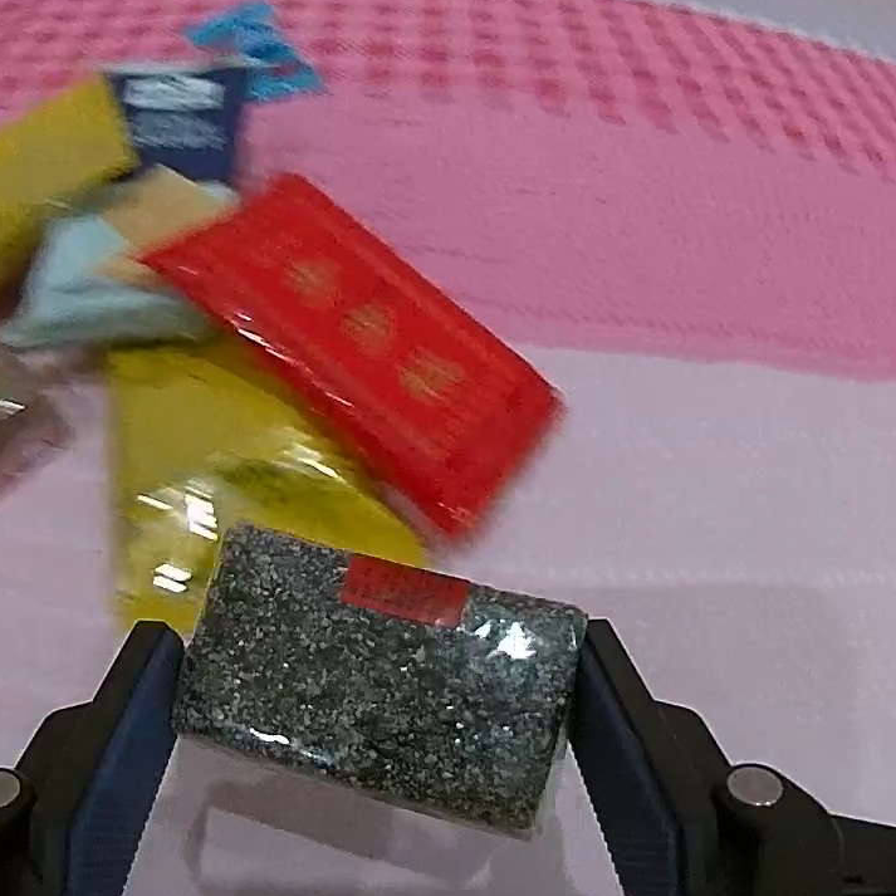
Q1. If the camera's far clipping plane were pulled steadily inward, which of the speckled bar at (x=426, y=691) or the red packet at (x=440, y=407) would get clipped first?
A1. The red packet.

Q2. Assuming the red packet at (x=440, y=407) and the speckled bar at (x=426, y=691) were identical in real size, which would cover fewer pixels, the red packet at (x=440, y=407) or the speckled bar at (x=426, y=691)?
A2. The red packet.

